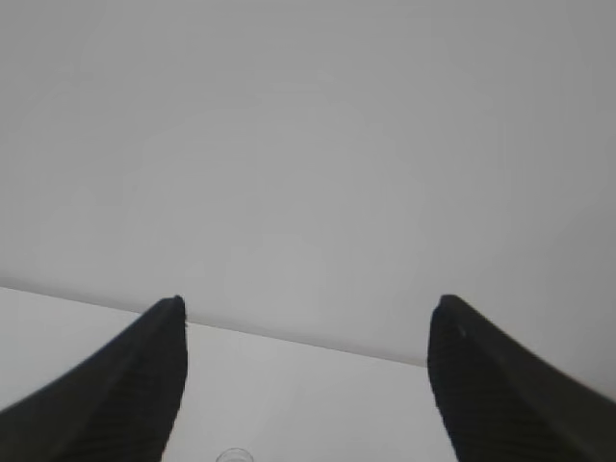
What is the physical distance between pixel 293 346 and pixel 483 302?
0.884 ft

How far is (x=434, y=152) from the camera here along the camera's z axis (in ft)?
1.79

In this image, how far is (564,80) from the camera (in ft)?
1.59

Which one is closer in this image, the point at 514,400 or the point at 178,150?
the point at 514,400

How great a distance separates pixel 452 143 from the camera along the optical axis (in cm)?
53.7

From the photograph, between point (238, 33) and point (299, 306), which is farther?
point (299, 306)

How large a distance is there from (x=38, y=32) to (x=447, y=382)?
63.6cm

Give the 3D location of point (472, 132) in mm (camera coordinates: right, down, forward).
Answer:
(180, -91, 528)

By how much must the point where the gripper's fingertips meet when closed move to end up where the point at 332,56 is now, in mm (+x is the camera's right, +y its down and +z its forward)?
(26, -198, 397)

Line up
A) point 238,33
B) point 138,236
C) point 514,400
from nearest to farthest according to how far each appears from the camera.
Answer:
point 514,400
point 238,33
point 138,236

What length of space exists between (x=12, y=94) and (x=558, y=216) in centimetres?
69.3

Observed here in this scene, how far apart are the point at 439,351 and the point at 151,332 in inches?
2.60

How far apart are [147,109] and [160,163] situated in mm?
71

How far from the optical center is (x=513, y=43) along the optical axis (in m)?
0.48

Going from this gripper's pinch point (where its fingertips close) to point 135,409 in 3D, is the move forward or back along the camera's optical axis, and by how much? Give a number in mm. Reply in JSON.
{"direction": "back", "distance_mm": 35}

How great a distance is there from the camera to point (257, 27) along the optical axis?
1.703 ft

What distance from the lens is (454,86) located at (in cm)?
50.9

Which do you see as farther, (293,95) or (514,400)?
(293,95)

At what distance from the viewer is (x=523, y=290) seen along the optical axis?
60.3 centimetres

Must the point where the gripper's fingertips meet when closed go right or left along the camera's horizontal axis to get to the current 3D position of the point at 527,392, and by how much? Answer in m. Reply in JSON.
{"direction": "right", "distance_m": 0.036}

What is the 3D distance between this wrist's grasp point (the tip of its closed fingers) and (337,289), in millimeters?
542

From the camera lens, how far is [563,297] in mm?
597

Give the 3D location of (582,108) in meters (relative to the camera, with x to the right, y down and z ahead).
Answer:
(0.283, -0.109, 0.494)

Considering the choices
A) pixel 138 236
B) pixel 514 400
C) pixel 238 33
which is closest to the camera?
pixel 514 400

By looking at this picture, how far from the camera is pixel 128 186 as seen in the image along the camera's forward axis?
645 millimetres

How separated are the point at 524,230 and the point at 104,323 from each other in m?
0.58

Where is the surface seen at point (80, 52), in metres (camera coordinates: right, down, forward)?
(-0.275, -0.193, 0.571)
